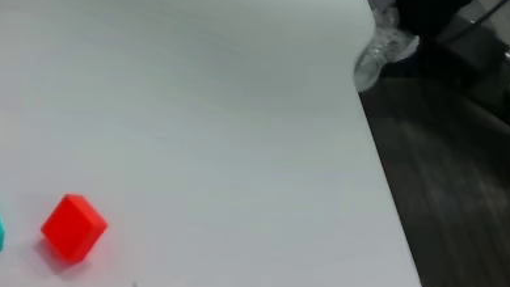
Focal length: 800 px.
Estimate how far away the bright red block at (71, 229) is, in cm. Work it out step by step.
Physical span ≈ 1.9 cm
Opposite edges: (55, 252), (90, 205)
Span in the image = √((90 − 55)² + (252 − 205)²) = 59 px
Depth = focal length × physical span / span in the image = 800 × 1.9 / 59 = 25.8 cm
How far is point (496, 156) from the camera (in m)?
1.413
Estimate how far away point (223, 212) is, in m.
0.297
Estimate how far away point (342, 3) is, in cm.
43.5
